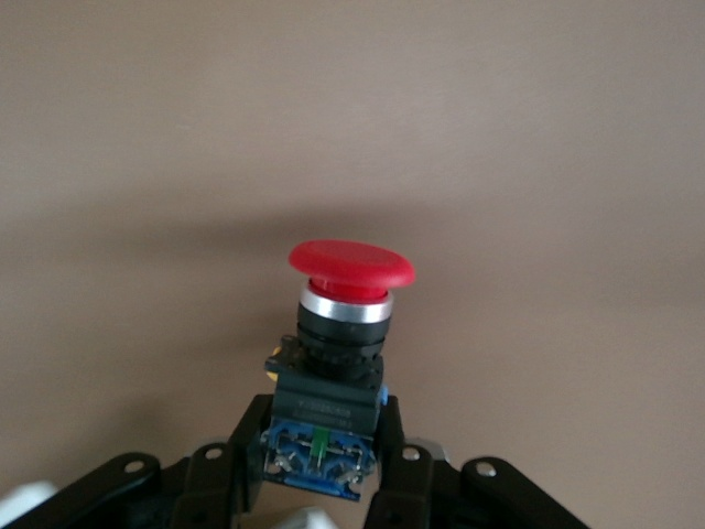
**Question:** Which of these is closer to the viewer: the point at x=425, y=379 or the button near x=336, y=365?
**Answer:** the button near x=336, y=365

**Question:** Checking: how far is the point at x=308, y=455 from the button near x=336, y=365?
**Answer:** 3.2 centimetres

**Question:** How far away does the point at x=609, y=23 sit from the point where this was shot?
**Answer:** 28.5 centimetres

